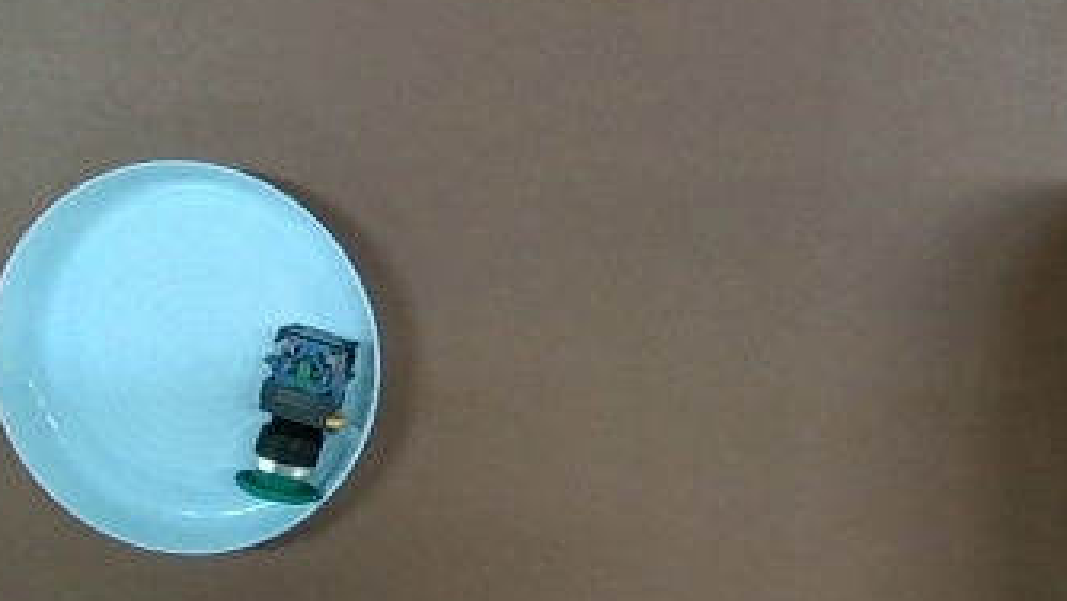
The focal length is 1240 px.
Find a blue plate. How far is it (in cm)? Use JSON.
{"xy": [148, 292], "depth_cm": 58.4}
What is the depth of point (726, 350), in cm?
58.1
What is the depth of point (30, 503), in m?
0.601
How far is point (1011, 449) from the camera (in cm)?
58.2
